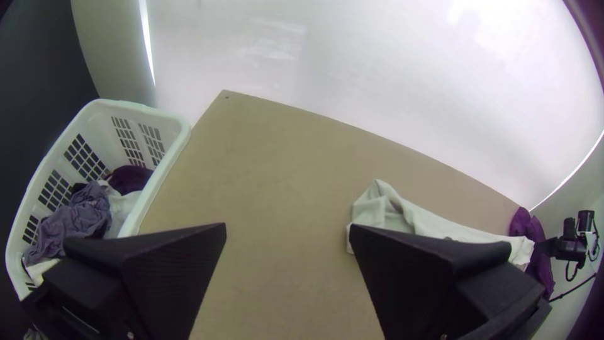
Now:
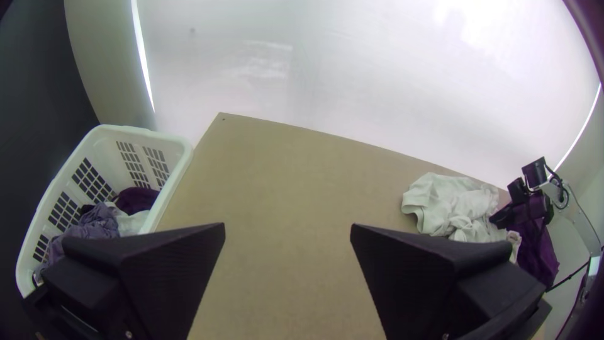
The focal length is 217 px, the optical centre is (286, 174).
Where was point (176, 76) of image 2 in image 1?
[179, 50]
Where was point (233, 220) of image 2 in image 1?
[231, 211]
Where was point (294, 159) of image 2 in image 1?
[300, 147]
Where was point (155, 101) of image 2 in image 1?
[155, 75]
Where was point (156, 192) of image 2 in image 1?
[150, 172]
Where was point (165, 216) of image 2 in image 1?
[157, 200]
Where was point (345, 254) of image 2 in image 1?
[347, 254]
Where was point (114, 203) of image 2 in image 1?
[107, 182]
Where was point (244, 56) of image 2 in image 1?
[253, 33]
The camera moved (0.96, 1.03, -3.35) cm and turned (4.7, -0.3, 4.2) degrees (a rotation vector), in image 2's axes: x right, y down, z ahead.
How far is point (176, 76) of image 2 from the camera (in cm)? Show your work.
Same point in image 1: (179, 50)
Lens distortion: too large to triangulate
Depth ≈ 58.8 cm
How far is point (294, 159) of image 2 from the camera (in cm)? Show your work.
Same point in image 1: (300, 147)
Lens distortion: small
Without the rotation = (300, 147) rotated by (-4.7, 0.3, -4.2) degrees = (300, 164)
Shift in x = 300 - 294 = 6 px, too small to triangulate
Depth ≈ 44.4 cm
